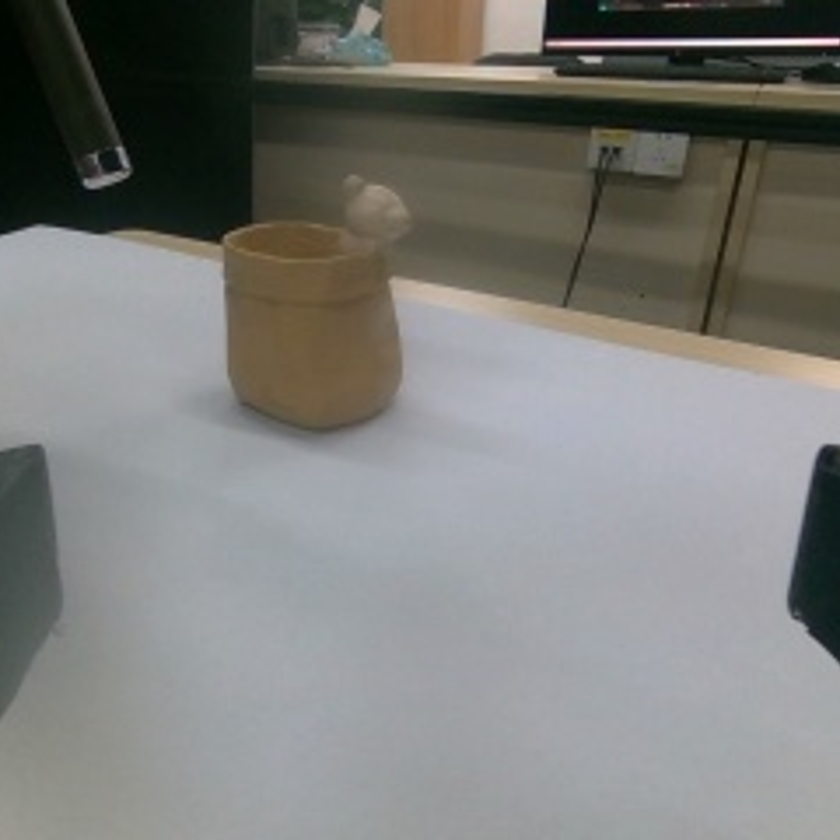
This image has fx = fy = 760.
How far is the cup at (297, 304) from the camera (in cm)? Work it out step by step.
Physical span ≈ 7.5 cm
Opposite edges: (225, 304), (393, 304)
Apparent span = 393 − 225 = 168 px
Depth = focal length × physical span ÷ apparent span = 760 × 7.5 ÷ 168 = 33.9 cm
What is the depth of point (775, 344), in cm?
140.5
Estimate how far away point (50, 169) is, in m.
1.13
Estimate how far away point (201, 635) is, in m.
0.23
